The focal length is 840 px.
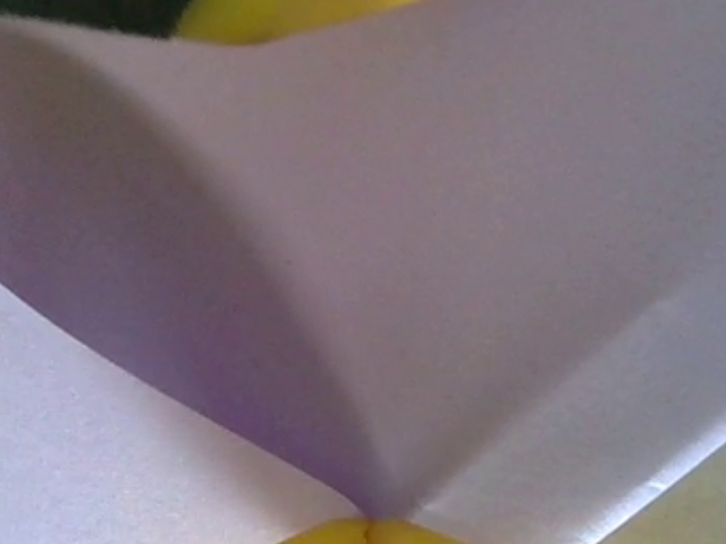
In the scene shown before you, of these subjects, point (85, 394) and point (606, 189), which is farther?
point (85, 394)

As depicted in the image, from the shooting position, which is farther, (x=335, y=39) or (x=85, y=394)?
(x=85, y=394)

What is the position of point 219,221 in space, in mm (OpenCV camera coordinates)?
(-17, -6, 96)

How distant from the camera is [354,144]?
89 millimetres

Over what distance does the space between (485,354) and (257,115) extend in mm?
36

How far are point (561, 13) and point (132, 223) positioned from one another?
54mm

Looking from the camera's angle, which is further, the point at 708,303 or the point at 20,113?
the point at 20,113

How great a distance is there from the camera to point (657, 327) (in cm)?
8.3

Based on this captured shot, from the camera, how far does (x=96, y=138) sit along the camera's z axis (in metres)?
0.099

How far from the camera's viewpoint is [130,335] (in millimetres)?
103

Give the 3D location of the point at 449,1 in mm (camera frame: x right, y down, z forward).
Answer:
(9, -27, 82)

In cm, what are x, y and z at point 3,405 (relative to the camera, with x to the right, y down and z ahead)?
(-4.9, 1.8, 11.4)

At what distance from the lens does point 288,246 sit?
9.4 centimetres

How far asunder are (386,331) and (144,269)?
0.100 ft

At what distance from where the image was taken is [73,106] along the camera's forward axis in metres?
0.099

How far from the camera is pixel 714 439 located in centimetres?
8.4

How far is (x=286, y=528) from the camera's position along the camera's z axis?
4.06 inches

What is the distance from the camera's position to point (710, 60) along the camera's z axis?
75 millimetres

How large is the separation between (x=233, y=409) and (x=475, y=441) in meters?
0.030

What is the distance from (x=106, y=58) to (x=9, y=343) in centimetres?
4.1

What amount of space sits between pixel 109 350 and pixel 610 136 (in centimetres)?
6.5
